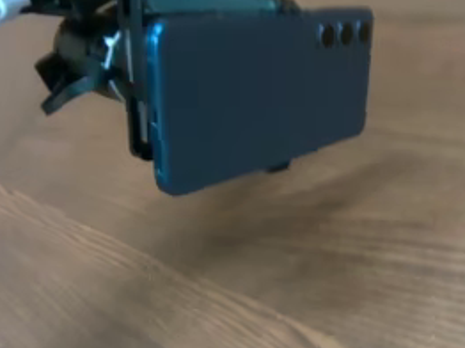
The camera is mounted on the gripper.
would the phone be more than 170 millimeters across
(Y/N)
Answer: N
